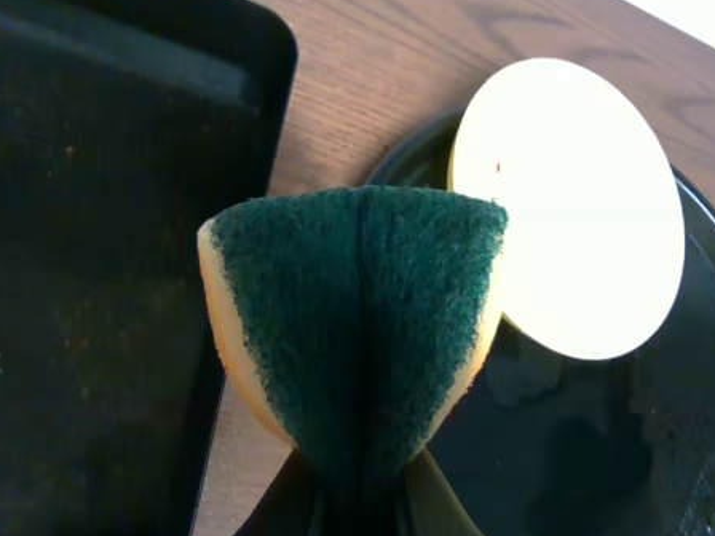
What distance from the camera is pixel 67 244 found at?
0.734ft

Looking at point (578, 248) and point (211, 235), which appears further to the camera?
point (578, 248)

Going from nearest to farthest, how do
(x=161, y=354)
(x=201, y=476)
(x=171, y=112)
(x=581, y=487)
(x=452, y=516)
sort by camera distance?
(x=452, y=516) → (x=201, y=476) → (x=161, y=354) → (x=171, y=112) → (x=581, y=487)

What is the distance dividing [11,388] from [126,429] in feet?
0.15

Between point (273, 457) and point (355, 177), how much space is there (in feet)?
0.51

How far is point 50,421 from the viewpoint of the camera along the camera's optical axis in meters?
0.20

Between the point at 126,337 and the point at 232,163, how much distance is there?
10.1 cm

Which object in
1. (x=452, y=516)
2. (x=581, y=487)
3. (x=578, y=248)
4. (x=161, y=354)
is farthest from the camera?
(x=578, y=248)

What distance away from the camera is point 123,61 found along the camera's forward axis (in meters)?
0.26

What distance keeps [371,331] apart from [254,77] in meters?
0.24

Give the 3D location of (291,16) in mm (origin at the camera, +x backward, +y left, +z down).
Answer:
(-317, 41, -155)

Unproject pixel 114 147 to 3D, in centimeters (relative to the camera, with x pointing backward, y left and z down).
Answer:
(-24.5, 11.6, -5.7)

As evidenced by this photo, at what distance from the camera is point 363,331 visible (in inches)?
3.00

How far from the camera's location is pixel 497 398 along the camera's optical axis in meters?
0.29

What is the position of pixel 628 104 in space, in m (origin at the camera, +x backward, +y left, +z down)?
(-0.354, -0.186, -0.113)

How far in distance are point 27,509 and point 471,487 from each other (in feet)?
0.64

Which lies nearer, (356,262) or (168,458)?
(356,262)

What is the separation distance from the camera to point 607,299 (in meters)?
0.33

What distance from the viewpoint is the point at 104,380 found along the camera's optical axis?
21.4cm

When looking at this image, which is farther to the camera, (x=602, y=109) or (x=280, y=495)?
(x=602, y=109)

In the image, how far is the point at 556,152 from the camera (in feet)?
1.14

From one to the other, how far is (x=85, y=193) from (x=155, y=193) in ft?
0.10

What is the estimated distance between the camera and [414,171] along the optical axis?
0.31 meters
